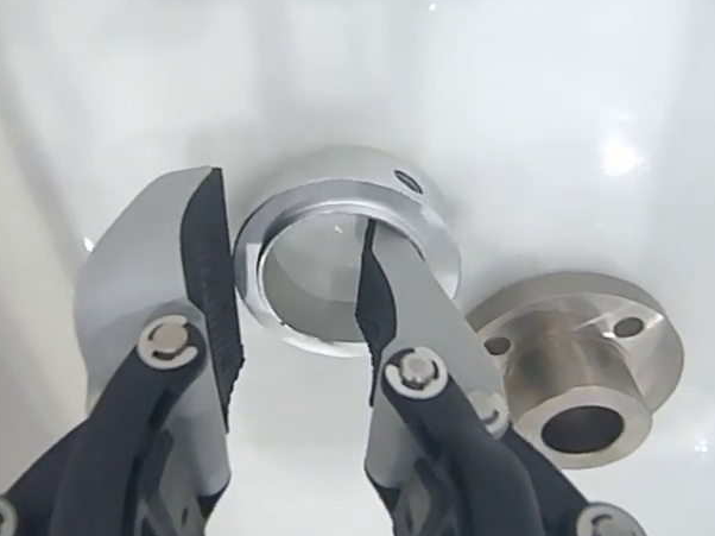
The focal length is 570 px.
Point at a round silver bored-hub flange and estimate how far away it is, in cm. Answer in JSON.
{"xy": [586, 352], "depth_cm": 12.6}
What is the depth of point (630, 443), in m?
0.13
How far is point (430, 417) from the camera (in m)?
0.08
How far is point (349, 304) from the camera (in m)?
0.14
